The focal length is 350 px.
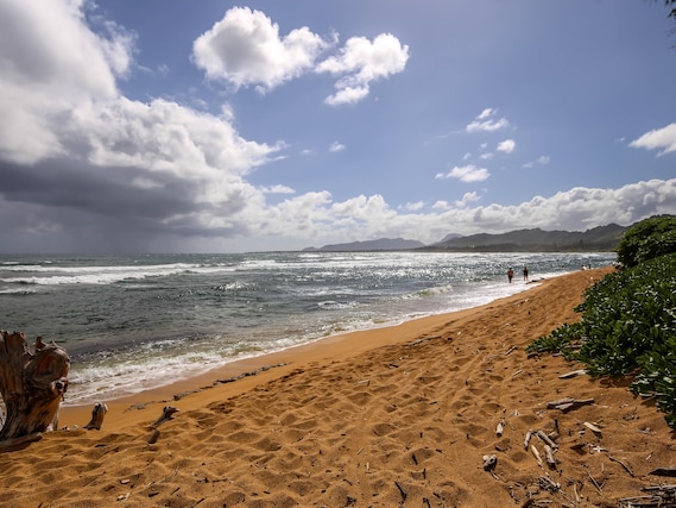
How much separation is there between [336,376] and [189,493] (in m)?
3.59

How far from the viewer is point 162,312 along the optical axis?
53.0ft

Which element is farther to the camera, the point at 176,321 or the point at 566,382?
the point at 176,321

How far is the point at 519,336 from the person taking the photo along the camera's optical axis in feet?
23.6

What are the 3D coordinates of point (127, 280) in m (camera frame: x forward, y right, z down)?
(31.59, -18.66, 2.34)

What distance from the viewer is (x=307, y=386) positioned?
615 centimetres

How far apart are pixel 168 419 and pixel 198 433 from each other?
2.95ft

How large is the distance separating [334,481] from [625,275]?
8.95 metres

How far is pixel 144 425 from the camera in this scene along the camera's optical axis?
5.06m

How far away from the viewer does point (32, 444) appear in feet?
14.9

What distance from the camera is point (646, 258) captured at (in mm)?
12146

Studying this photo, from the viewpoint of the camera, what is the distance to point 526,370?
5.09 meters

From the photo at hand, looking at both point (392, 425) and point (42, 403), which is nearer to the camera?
point (392, 425)

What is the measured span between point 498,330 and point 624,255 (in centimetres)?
951

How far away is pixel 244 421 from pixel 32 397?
2.85m

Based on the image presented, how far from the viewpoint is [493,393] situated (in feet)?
15.1

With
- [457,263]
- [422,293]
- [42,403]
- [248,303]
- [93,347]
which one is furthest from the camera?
[457,263]

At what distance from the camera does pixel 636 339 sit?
4.06 meters

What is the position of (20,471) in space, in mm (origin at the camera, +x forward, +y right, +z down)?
(3919, -3478, 2389)

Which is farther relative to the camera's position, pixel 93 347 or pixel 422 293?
pixel 422 293

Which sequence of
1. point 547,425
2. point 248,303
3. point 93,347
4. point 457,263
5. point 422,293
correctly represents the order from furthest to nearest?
1. point 457,263
2. point 422,293
3. point 248,303
4. point 93,347
5. point 547,425

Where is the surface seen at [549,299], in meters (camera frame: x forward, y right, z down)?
(11.51, 7.00, 1.50)

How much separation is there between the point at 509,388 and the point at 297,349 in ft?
21.4
